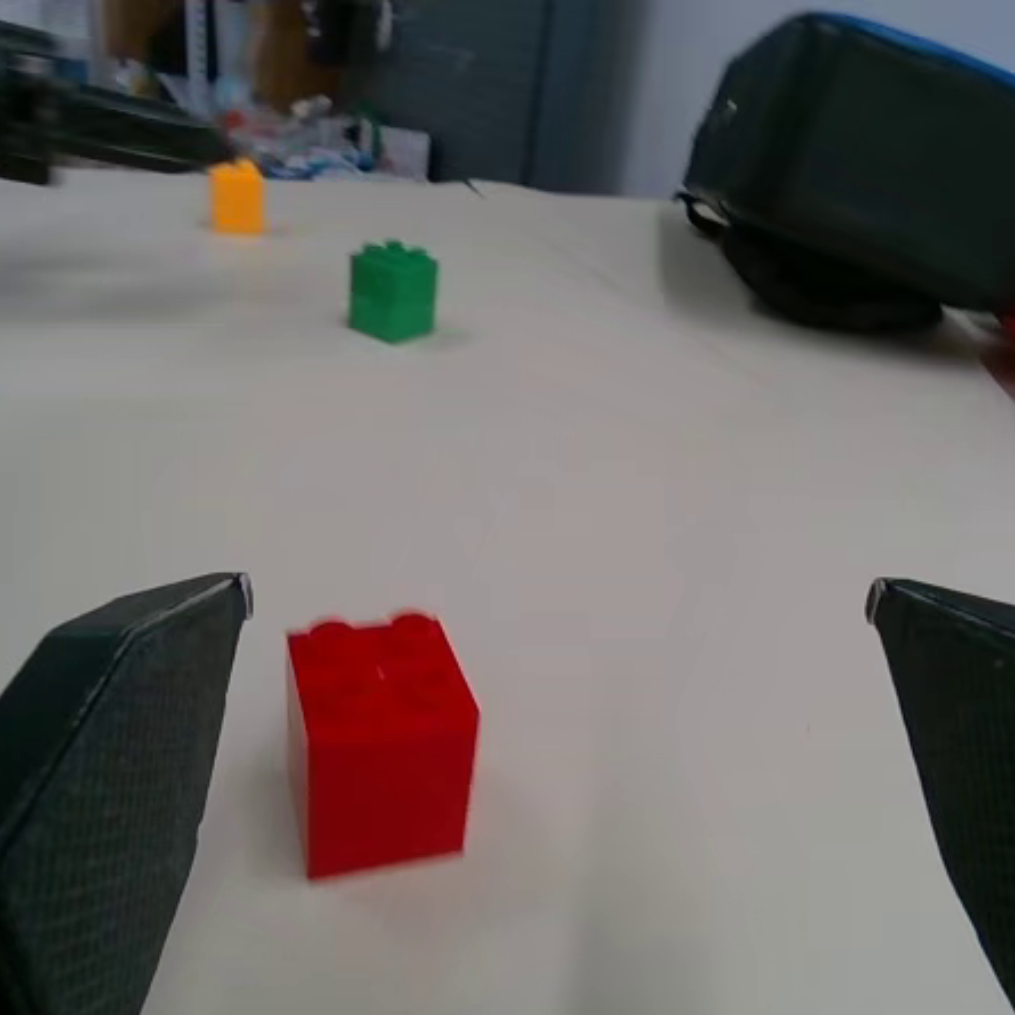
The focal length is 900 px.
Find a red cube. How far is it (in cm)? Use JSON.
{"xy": [384, 740], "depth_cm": 14.4}
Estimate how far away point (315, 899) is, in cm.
16.8
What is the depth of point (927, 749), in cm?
9.0
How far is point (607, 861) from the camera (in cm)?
18.1
